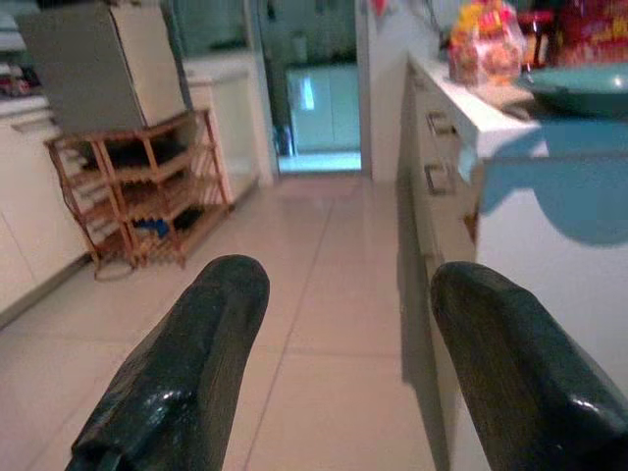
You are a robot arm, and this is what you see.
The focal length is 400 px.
Can you tell how far the point at [405, 373] is from the camera in m? Number only.

1.102

Can you tell how far the point at [435, 452] is from the camera in m? Number only.

0.885

Can you tell how far the point at [472, 217] is from the camera in m? Number only.

0.542

Can you tell how far the point at [477, 276] is from the camera in m? Number only.

0.089

